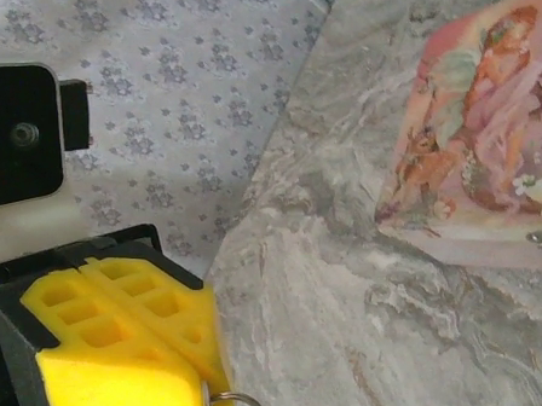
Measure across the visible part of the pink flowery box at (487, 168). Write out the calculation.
Real size ≈ 18.8 cm
Edge pixels: (487, 9), (487, 265)
Size in pixels = 265 − 9 = 256 px
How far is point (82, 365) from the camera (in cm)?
10.3
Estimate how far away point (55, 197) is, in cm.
16.0
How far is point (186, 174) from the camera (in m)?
0.741
